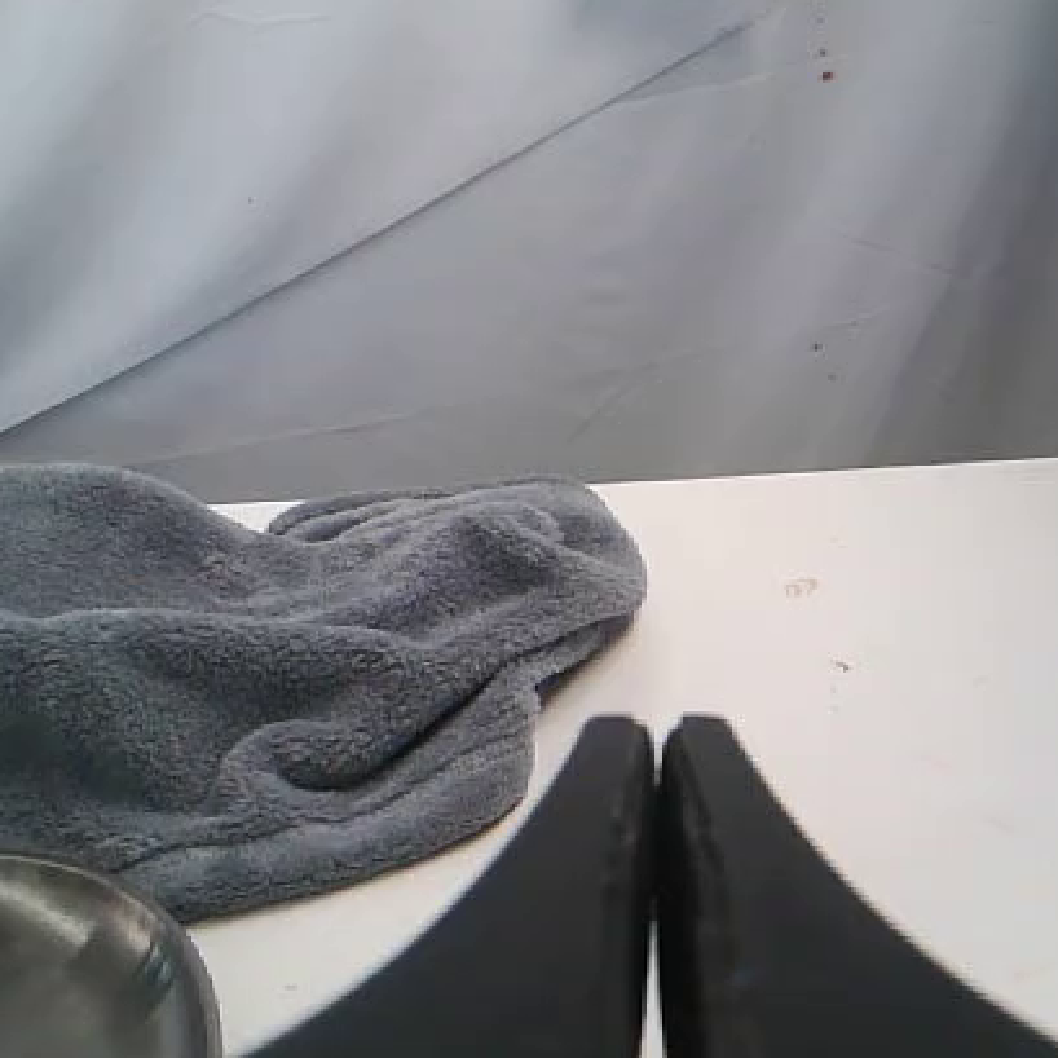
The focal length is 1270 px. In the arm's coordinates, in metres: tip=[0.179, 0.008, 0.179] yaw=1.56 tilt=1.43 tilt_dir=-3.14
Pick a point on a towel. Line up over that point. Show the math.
Towel: pixel (177, 660)
Going straight down, the gripper lands: below the image
Offset right in the image ≈ -0.181 m
Offset up in the image ≈ 0.293 m
Image right, in the arm's axes = (cos(yaw), sin(yaw)) = (cos(1.56), sin(1.56)) = (0.011, 1.000)
Image up, in the arm's axes = (-sin(yaw), cos(yaw)) = (-1.000, 0.011)
Move = offset right × image right + offset up × image up = -0.181 × (0.011, 1.000) + 0.293 × (-1.000, 0.011) = (-0.295, -0.178) m
Goal = tip + move = (0.179, 0.008) + (-0.295, -0.178) = (-0.116, -0.170) m
Length of the move = √((-0.295)² + (-0.178)²) = 0.345 m
Lined up already (within 0.02 m)? 0.345 ≥ 0.02, so no
